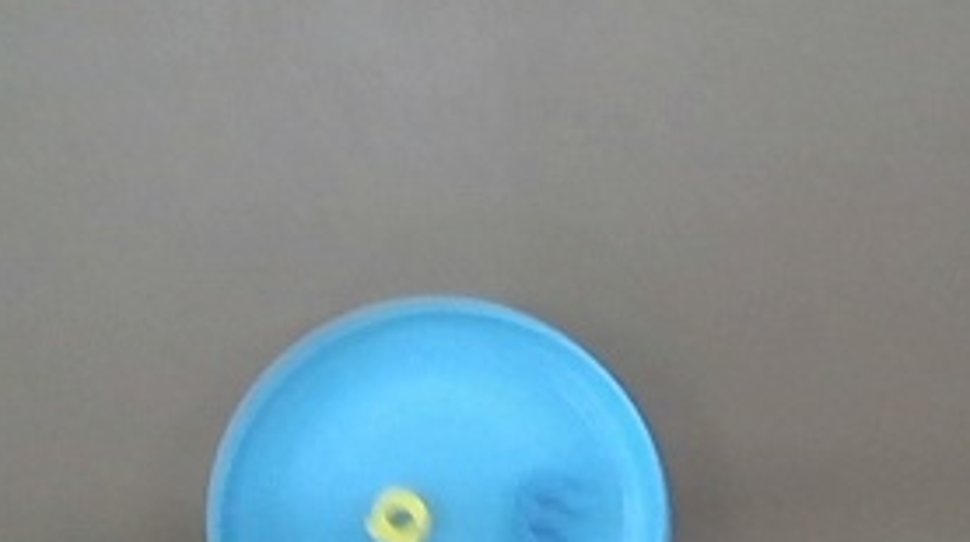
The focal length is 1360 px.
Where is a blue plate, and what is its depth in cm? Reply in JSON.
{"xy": [439, 494], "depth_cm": 60.3}
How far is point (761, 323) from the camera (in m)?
0.613
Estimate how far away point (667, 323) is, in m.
0.609
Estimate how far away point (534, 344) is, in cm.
58.6
